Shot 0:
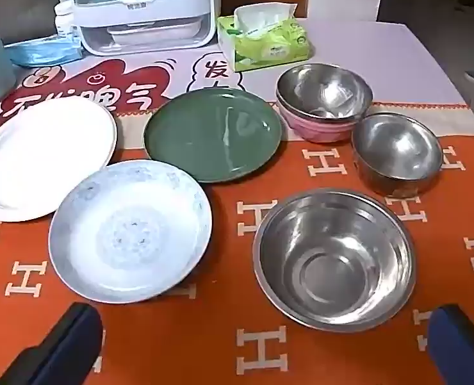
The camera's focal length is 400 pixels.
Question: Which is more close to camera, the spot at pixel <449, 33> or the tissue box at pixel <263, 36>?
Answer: the tissue box at pixel <263, 36>

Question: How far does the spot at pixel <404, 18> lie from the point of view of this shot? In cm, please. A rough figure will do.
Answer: approx. 231 cm

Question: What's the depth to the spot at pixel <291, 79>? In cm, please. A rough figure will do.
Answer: approx. 50 cm

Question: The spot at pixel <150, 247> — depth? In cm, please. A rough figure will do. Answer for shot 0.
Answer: approx. 41 cm

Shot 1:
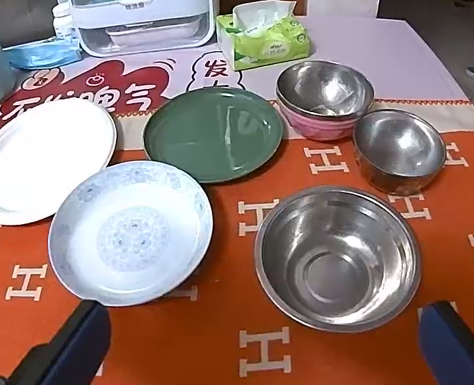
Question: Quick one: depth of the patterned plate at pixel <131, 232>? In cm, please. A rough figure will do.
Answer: approx. 42 cm

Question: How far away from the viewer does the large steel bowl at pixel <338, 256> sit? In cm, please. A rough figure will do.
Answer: approx. 39 cm

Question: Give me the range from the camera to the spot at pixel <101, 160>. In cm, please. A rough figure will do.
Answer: approx. 48 cm

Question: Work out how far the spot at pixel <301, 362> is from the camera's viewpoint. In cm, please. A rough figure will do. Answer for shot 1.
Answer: approx. 33 cm

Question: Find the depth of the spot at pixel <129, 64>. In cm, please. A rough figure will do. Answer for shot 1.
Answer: approx. 64 cm

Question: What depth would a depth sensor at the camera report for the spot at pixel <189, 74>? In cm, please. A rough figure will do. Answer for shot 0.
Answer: approx. 62 cm

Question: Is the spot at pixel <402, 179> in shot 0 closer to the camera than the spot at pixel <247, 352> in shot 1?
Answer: nope

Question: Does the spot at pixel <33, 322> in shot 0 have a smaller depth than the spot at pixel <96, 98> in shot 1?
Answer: yep

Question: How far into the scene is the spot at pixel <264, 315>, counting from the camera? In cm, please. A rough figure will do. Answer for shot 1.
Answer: approx. 36 cm

